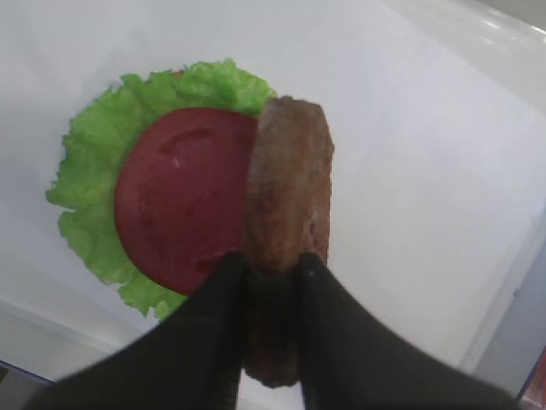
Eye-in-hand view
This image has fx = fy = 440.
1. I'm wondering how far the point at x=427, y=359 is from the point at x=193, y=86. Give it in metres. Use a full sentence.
The real-world distance between the point at x=193, y=86 and the point at x=427, y=359 is approximately 0.15 m.
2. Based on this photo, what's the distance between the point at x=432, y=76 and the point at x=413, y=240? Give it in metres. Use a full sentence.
The 3D distance between the point at x=432, y=76 and the point at x=413, y=240 comes to 0.08 m.
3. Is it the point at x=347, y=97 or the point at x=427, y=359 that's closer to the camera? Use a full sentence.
In the depth comparison of the point at x=347, y=97 and the point at x=427, y=359, the closer one is the point at x=427, y=359.
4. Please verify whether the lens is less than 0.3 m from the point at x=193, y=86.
Yep
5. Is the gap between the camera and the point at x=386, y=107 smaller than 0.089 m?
Nope
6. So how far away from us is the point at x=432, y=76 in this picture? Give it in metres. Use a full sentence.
Looking through the camera, the point at x=432, y=76 is about 0.21 m away.
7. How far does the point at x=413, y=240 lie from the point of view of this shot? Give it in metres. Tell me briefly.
The depth of the point at x=413, y=240 is 0.22 m.
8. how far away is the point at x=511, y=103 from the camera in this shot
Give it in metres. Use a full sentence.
Measured from the camera, the point at x=511, y=103 is 0.21 m away.
